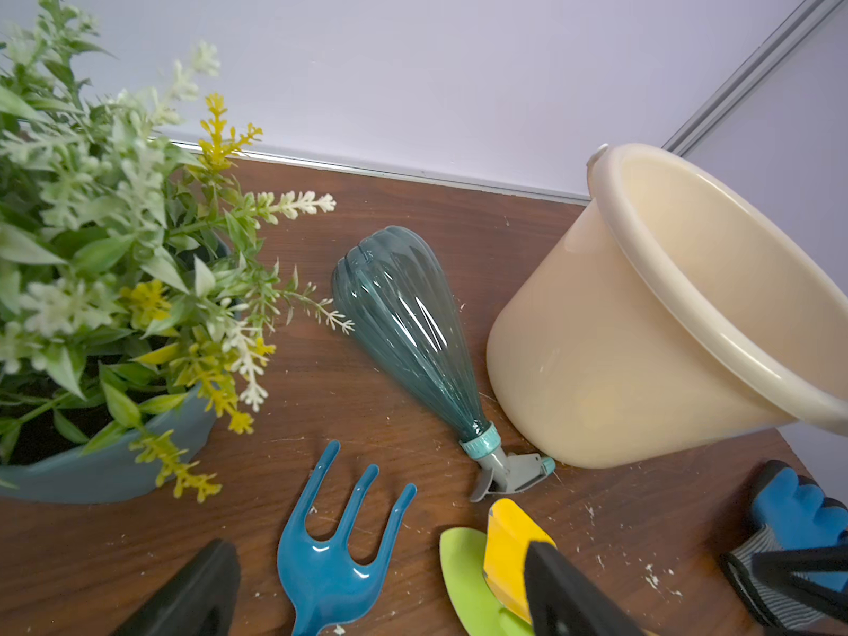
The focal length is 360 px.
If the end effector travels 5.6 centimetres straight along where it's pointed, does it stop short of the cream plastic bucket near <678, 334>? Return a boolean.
True
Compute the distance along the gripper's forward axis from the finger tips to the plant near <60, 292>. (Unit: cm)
The plant near <60, 292> is 2.0 centimetres ahead.
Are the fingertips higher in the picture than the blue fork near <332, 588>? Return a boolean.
True.
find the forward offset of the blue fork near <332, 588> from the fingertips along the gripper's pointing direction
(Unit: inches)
Approx. 2.8 inches.
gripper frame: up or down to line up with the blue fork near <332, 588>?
Move the gripper down.
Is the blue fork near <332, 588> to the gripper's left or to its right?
It's left for the blue fork near <332, 588>.
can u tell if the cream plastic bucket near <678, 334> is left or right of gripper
My answer: right.
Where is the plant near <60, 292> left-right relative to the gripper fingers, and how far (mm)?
It comes to 77 millimetres left.
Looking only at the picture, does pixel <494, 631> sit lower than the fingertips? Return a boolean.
True.
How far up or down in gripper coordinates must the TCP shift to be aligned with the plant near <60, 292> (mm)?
Move the gripper 59 millimetres up.
